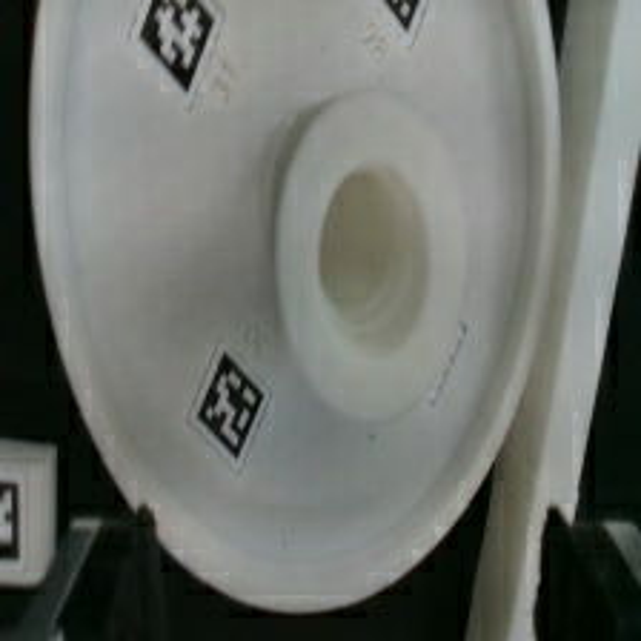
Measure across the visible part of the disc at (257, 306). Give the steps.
Real span ≈ 20.3 cm
Opposite edges: (50, 306), (542, 306)
Apparent span = 542 - 50 = 492 px
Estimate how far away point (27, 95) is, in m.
0.171
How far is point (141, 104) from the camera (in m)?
0.176
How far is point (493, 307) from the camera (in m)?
0.211
